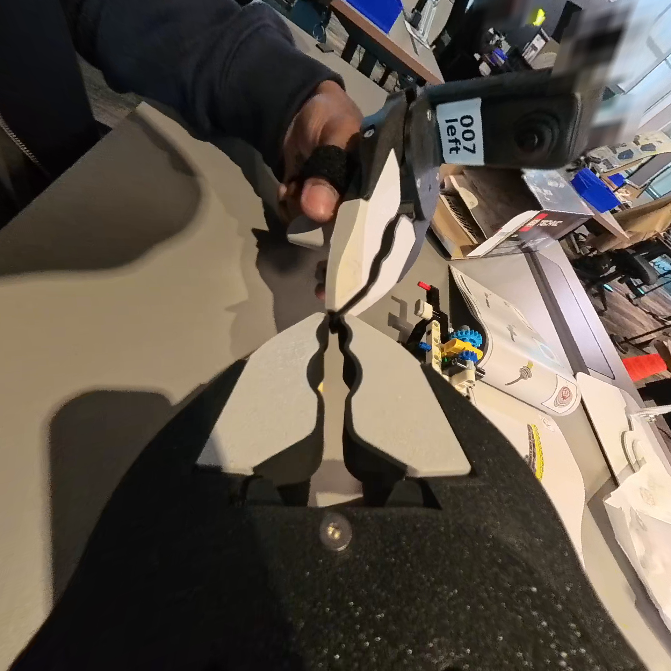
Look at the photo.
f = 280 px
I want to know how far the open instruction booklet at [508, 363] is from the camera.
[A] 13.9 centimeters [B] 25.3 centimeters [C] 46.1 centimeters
[B]
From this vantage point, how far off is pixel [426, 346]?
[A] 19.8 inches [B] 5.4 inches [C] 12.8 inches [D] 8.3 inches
[D]
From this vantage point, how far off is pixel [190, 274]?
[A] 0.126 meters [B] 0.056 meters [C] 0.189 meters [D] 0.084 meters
[C]
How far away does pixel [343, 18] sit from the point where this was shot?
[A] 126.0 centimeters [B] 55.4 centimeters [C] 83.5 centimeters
[A]
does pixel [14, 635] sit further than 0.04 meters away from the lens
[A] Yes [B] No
[A]
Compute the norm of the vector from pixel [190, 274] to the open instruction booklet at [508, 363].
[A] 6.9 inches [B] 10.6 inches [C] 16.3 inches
[B]
